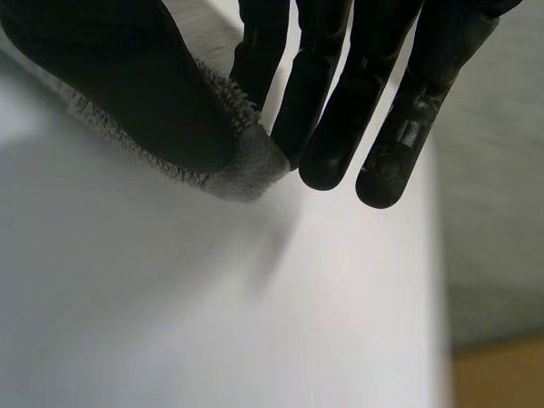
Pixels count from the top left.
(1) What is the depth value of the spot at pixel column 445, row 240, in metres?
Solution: 0.736
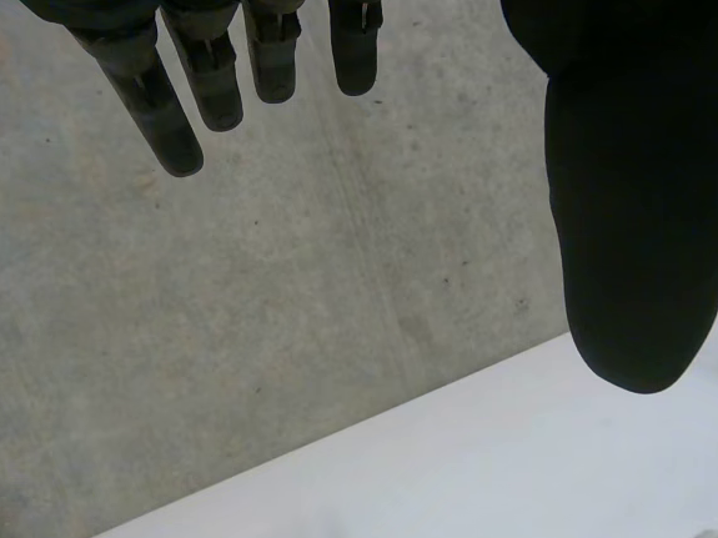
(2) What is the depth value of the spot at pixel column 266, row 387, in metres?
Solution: 0.675
